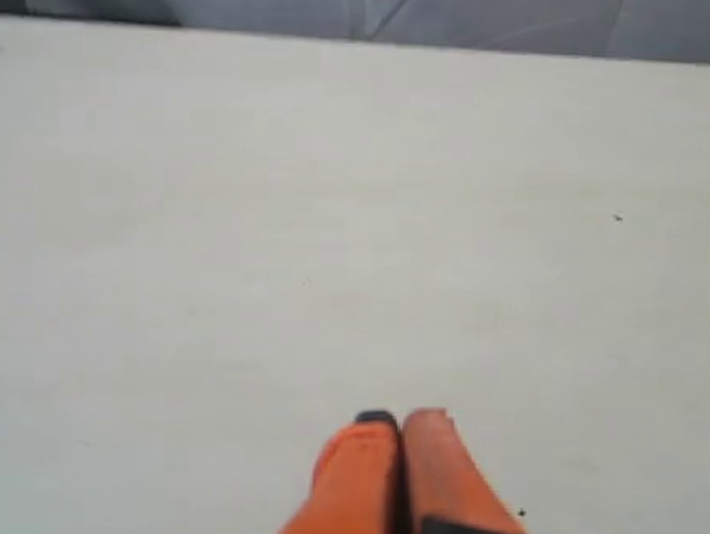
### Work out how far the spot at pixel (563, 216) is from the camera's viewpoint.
53.9cm.

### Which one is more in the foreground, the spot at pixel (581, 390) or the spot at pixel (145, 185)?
The spot at pixel (581, 390).

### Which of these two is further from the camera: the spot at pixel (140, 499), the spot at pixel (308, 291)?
The spot at pixel (308, 291).

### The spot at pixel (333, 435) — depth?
41.2cm.

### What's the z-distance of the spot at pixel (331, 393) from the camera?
42.8cm.

